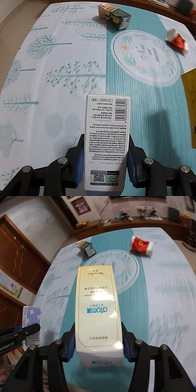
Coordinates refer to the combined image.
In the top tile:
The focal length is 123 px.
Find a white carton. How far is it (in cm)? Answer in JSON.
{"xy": [107, 143], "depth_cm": 8.6}
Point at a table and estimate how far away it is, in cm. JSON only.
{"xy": [28, 95], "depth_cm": 21.4}
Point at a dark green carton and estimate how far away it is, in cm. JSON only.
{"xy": [116, 16], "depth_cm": 26.9}
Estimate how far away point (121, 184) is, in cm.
8.3
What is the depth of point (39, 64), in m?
0.24
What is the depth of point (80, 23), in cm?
30.3
